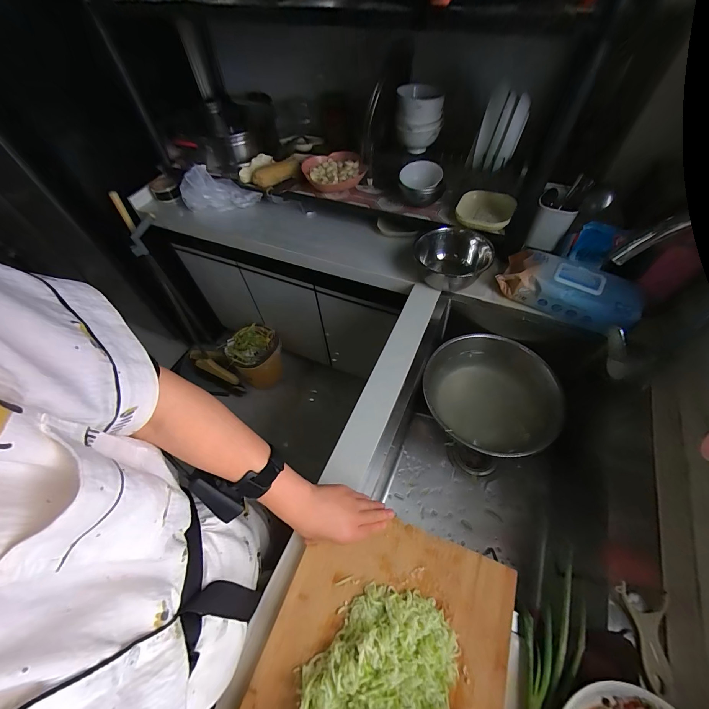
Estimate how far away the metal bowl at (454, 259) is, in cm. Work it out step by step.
Endpoints: (413, 255), (494, 255)
Physical size ≈ 20.8 cm
Size in pixels = 494 − 413 = 81 px
Focal length ≈ 310 px
Depth = focal length × physical size ÷ size in pixels = 310 × 20.8 ÷ 81 = 79.6 cm
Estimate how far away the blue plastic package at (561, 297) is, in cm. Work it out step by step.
Endpoints: (498, 275), (639, 319)
Physical size ≈ 33.9 cm
Size in pixels = √((639 − 498)² + (319 − 275)²) = 148 px
Depth = focal length × physical size ÷ size in pixels = 310 × 33.9 ÷ 148 = 71.0 cm
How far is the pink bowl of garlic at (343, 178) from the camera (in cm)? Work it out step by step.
Endpoints: (305, 177), (366, 167)
Physical size ≈ 18.7 cm
Size in pixels = √((366 − 305)² + (177 − 167)²) = 62 px
Depth = focal length × physical size ÷ size in pixels = 310 × 18.7 ÷ 62 = 93.5 cm
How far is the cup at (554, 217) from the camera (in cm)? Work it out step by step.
Endpoints: (564, 185), (543, 251)
Physical size ≈ 16.8 cm
Size in pixels = √((564 − 543)² + (251 − 185)²) = 69 px
Depth = focal length × physical size ÷ size in pixels = 310 × 16.8 ÷ 69 = 75.5 cm
